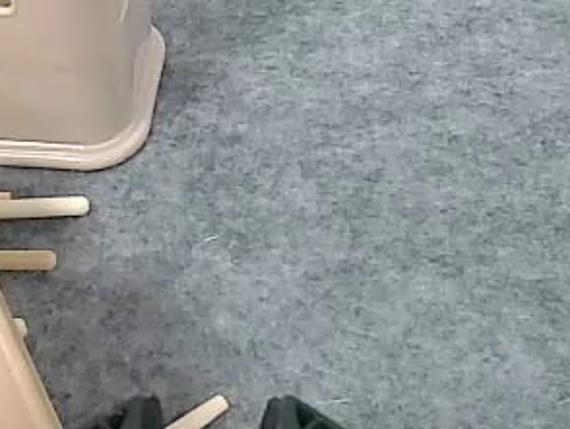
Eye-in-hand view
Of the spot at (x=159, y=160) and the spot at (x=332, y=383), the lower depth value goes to the spot at (x=332, y=383).
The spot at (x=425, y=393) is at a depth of 22.0 cm.
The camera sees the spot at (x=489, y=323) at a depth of 23.4 cm.
